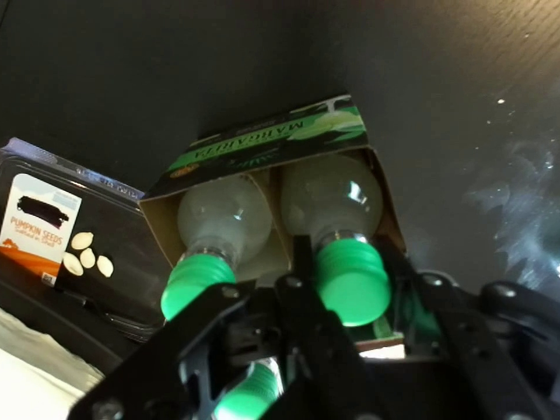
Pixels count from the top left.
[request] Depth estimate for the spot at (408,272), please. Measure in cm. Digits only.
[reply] 13.9
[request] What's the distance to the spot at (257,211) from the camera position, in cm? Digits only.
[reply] 19.6
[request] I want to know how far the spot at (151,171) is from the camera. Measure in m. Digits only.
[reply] 0.305
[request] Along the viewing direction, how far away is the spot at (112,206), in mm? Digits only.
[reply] 313
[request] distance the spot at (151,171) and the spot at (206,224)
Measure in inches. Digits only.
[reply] 5.4
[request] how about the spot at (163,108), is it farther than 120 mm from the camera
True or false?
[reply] True.
